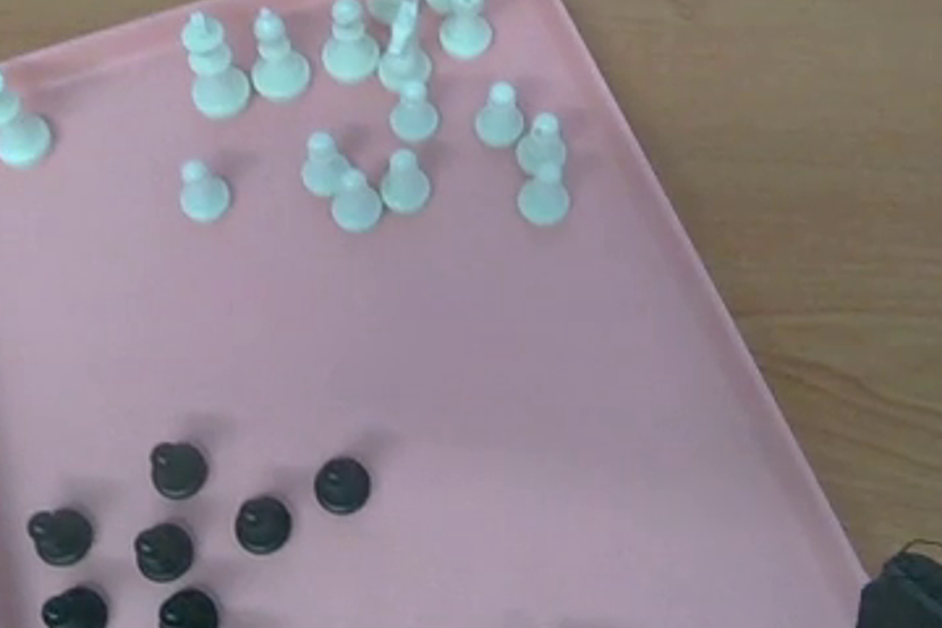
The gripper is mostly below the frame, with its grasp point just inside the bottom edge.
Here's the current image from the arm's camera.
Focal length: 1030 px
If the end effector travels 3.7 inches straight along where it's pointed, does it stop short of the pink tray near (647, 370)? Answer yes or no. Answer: yes
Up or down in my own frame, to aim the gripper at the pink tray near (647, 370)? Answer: down
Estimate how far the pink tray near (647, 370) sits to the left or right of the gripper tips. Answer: 3.1 inches right
